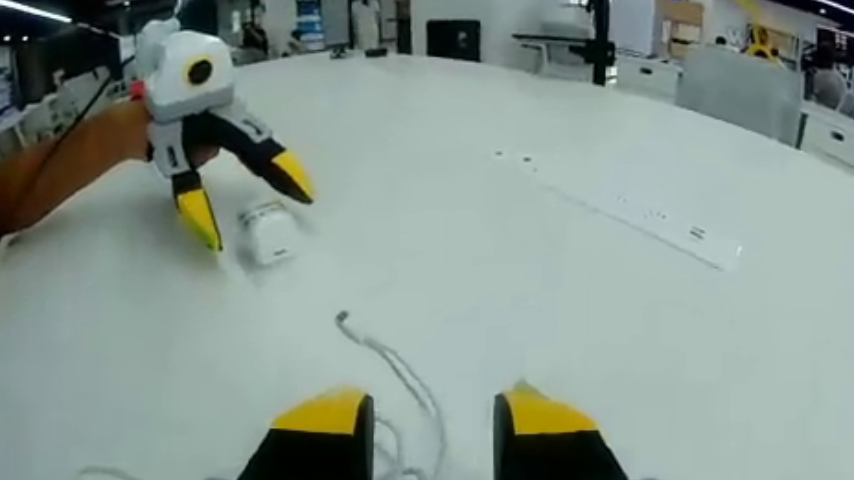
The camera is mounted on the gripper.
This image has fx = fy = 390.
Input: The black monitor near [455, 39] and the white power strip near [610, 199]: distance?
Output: 2.716 m
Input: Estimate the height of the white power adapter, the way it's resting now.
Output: 0.036 m
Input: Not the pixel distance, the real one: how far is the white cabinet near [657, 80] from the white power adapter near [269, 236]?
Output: 2.174 m
